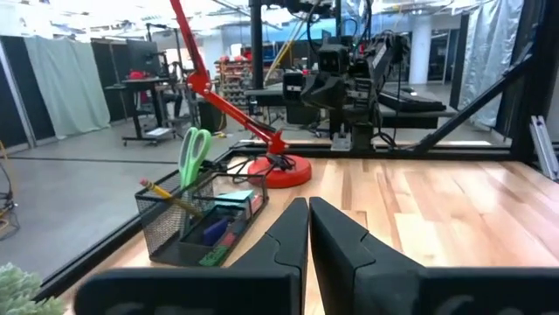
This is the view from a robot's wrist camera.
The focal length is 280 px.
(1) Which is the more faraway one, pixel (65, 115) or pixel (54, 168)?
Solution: pixel (65, 115)
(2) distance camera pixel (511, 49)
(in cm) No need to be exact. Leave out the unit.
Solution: 302
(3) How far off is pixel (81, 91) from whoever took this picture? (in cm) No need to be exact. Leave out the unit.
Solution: 393
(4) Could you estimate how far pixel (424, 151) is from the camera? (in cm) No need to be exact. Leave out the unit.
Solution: 57
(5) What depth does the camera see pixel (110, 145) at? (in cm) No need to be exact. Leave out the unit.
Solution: 333
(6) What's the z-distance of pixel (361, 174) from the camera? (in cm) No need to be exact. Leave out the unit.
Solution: 49
